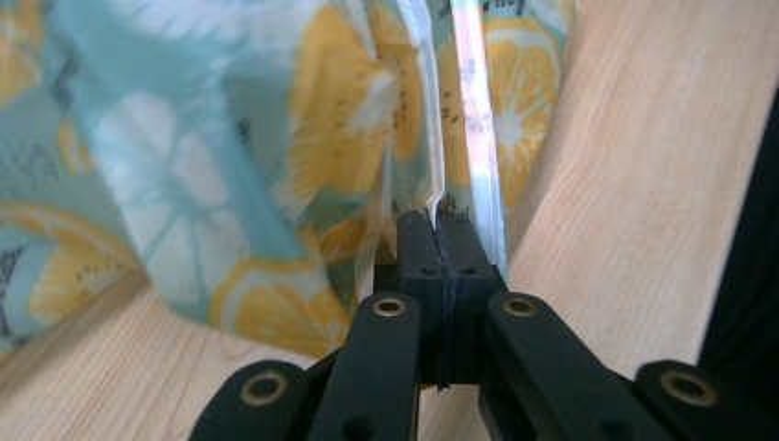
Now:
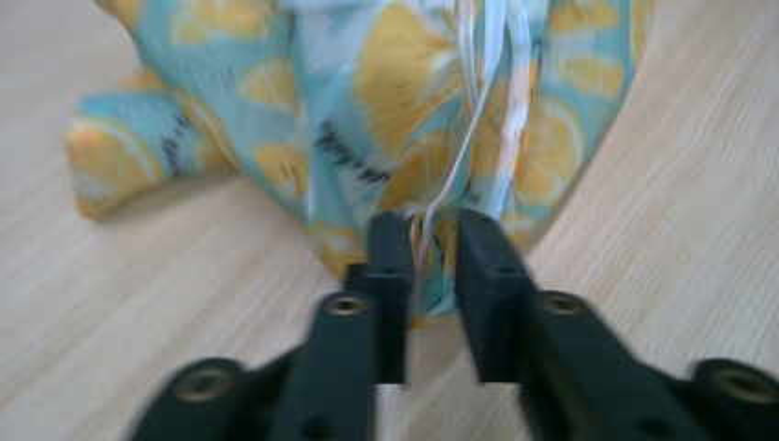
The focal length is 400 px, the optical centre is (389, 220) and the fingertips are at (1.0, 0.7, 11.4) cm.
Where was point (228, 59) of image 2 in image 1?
[15, 135]
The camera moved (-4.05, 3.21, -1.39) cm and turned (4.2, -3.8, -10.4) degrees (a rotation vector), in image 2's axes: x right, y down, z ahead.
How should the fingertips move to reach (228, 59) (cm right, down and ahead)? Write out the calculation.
Match in image 1: (15, 135)
Lens distortion: small
Without the rotation = (15, 135) rotated by (-4.2, 3.8, 10.4) degrees = (85, 110)
Disparity in x = 85 - 228 = -143 px
Pixels from centre = 85 - 389 = -304 px
Depth = (focal length × move right - pixels from centre × move ahead) / disparity = (400 × (-4.05) - (-304) × (-1.39)) / (-143) = (-1620 - 422.56) / (-143) = -2042.56 / (-143) = 14.3 cm
Right of the camera = (x - centre x) × depth / focal length = (228 - 389) × 14.3 / 400 = -5.8 cm
Down from the camera = (y - centre y) × depth / focal length = (59 - 220) × 14.3 / 400 = -5.8 cm
From the fingertips = (right, down, depth) - fingertips = (-5.8, -5.8, 14.3) - (1.0, 0.7, 11.4) = (-6.8, -6.5, 2.9) cm
Would closing now pinch that exact spot? no
